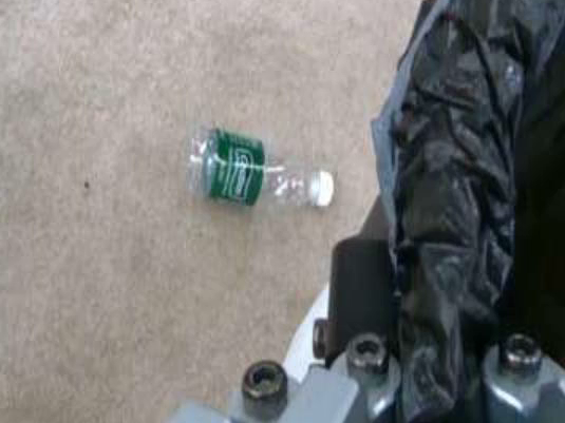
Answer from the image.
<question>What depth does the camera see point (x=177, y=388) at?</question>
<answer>I'd estimate 49.4 cm.</answer>
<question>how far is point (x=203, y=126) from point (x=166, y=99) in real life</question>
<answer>It comes to 5.0 cm.</answer>
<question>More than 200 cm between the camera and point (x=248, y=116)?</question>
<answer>No.</answer>
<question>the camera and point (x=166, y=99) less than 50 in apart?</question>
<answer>Yes.</answer>
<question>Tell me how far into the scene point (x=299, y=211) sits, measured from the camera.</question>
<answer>That's 62.9 cm.</answer>
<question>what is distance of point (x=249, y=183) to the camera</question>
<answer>Point (x=249, y=183) sits about 56.6 cm away.</answer>
